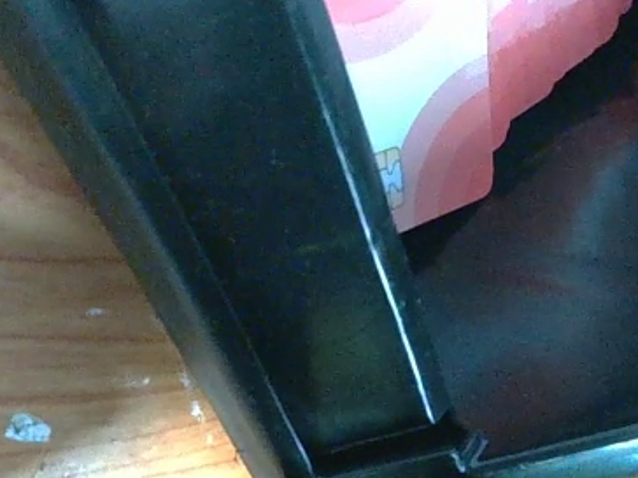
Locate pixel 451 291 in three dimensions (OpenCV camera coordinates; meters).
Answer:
(0.022, 0.009, 0.113)

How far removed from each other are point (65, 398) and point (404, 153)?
67 millimetres

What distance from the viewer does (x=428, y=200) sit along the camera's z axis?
4.97 inches

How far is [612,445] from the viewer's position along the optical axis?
0.081 metres

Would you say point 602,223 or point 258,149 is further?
point 602,223

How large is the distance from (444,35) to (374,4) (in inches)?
0.72

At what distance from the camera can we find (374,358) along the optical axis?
0.080 metres

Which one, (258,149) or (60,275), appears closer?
(258,149)

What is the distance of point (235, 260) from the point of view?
7.4 cm

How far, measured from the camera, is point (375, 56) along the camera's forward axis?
11.1 centimetres

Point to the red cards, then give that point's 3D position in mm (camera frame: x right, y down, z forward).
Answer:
[486, 41], at (31, -37, 130)

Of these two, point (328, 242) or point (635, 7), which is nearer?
point (328, 242)

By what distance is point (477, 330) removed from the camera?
0.103 meters

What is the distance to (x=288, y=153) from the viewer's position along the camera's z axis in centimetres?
6.9

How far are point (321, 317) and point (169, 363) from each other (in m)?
0.041

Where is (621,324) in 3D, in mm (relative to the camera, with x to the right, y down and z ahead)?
(44, 12, 95)

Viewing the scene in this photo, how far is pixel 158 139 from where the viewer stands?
0.069 m

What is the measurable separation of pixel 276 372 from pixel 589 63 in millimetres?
124
